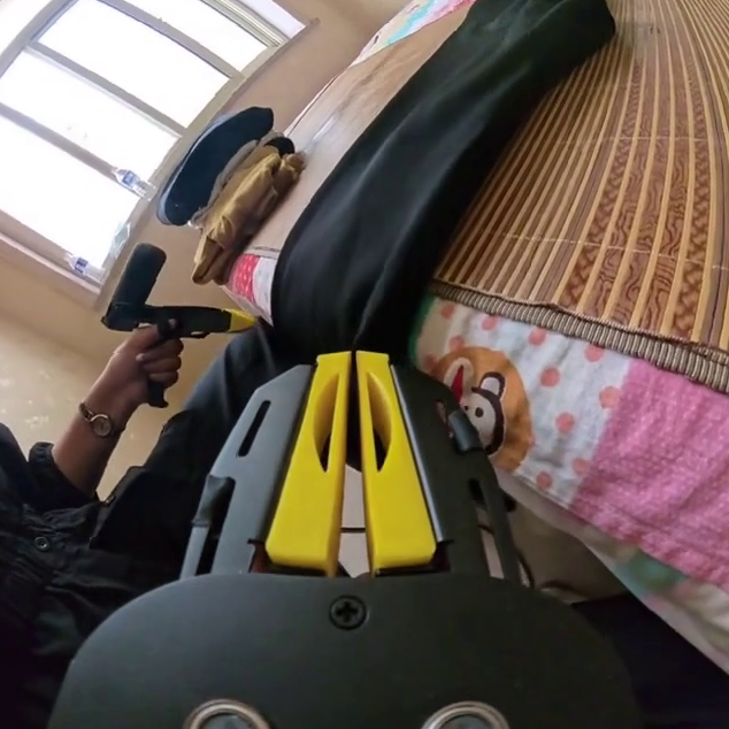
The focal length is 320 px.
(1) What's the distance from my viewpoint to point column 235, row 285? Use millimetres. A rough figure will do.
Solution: The camera is 565 mm from point column 235, row 285.
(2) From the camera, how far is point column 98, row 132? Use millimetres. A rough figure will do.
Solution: I'd estimate 1045 mm.
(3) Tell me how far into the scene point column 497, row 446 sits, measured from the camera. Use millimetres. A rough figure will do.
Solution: It's roughly 163 mm from the lens.
